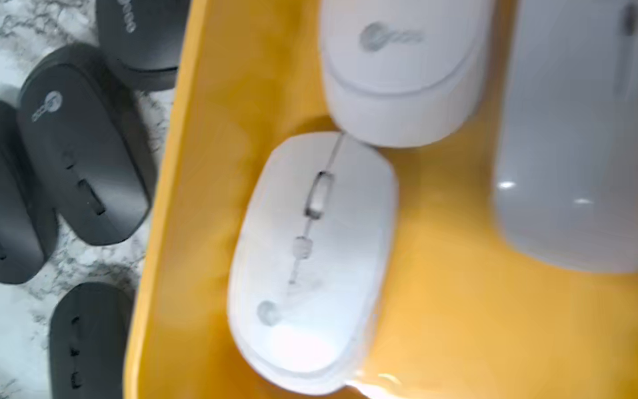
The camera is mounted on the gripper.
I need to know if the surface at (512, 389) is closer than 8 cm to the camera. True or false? False.
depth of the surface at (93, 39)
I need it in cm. 23.4 cm.
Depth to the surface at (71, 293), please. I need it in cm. 22.4 cm.
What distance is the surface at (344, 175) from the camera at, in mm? 172 mm.
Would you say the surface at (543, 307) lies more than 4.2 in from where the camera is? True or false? True.
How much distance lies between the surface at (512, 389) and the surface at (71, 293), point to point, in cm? 20.8 cm.
